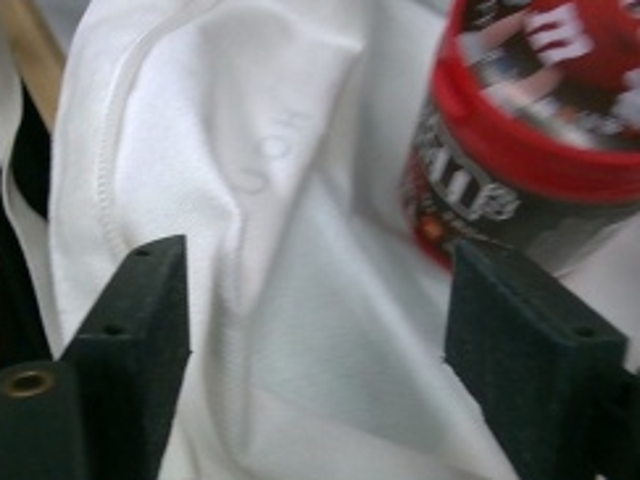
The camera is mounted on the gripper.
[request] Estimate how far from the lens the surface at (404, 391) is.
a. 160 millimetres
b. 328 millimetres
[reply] a
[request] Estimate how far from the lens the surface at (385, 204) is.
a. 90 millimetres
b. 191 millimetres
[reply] b
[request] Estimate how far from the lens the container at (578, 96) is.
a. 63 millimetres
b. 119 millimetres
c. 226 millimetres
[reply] b
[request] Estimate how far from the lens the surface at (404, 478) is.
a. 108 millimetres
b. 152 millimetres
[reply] b
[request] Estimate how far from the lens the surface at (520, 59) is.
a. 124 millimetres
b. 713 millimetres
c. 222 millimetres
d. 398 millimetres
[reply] a
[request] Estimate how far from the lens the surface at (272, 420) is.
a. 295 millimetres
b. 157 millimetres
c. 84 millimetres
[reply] b
